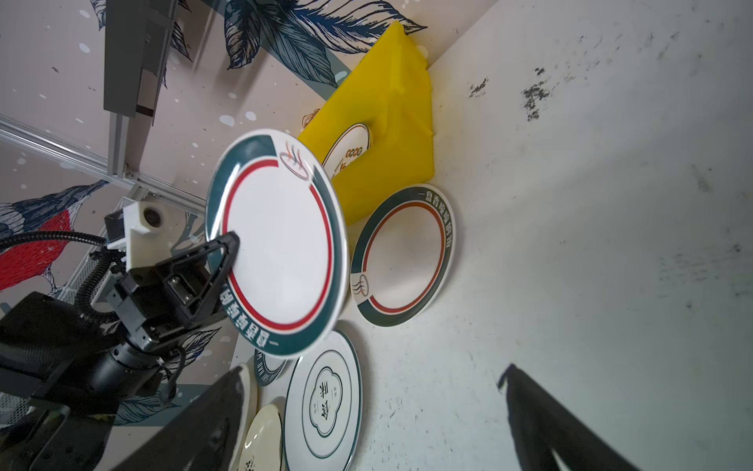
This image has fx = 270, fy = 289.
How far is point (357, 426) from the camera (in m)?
0.287
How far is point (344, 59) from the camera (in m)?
0.497
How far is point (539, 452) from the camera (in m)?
0.079
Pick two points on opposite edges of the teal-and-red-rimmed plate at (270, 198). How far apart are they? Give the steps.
True size ≈ 17.5 cm
Edges: (254, 131), (302, 354)
Apparent size = √((302 - 254)² + (354 - 131)²) = 228 px
